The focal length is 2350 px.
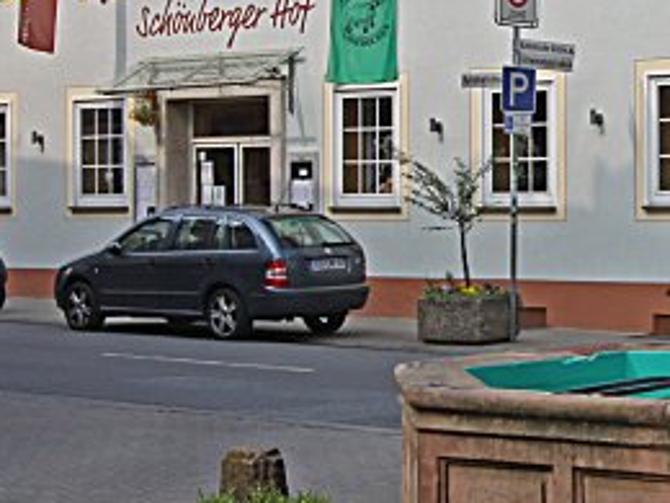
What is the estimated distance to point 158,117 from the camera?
3429 centimetres

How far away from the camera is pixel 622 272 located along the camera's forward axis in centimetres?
2832

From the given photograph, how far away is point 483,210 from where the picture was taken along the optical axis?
28752 mm

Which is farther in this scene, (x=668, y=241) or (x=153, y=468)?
(x=668, y=241)

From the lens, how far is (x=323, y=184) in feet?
106

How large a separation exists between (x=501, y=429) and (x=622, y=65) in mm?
19348

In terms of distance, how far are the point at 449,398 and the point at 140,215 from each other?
83.2 feet

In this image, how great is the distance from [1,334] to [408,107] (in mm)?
6037

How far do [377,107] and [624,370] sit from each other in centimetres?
1926

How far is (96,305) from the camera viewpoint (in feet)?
97.3

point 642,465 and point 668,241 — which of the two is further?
point 668,241

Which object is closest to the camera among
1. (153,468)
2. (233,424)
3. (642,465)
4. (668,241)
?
(642,465)

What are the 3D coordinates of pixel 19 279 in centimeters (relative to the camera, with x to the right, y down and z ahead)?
(-473, 42, 3655)

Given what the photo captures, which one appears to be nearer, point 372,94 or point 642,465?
point 642,465

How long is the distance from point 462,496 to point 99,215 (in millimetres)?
26059

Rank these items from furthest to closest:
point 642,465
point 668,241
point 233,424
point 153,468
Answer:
point 668,241 > point 233,424 > point 153,468 > point 642,465

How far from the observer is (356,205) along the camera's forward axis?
31.7 m

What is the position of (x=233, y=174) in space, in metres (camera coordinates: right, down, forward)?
(-1.43, -1.10, 33.92)

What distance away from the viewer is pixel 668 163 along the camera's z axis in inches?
1104

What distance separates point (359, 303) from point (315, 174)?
15.0 feet

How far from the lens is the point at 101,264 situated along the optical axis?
29587mm

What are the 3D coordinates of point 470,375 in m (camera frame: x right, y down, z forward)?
(0.61, 0.56, 10.62)

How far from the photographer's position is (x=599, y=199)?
1127 inches
